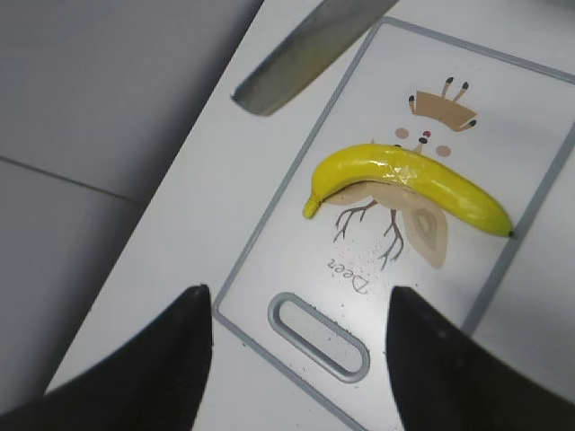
The spot at pixel [467, 414] from the spot at pixel [370, 405], distance?
[A] 35.8 cm [B] 66.8 cm
Answer:
[A]
Estimate depth: the spot at pixel [478, 102].
[A] 74.0 cm [B] 41.5 cm [C] 132.2 cm [D] 236.2 cm
Answer:
[B]
What distance separates the spot at pixel [339, 350] from the camera?
[A] 69.2 cm [B] 116.2 cm [C] 195.1 cm [D] 41.2 cm
Answer:
[D]
Which of these two is further from the camera: the spot at pixel [276, 114], the spot at pixel [370, 405]?
[A] the spot at pixel [370, 405] [B] the spot at pixel [276, 114]
Answer:
[B]
dist the spot at pixel [339, 350] to the spot at pixel [128, 166]?
[A] 67.8 cm [B] 32.6 cm
Answer:
[B]
Does the spot at pixel [467, 414] appear closer to the camera than the spot at pixel [92, 187] in this picture?
[A] No [B] Yes
Answer:
[B]
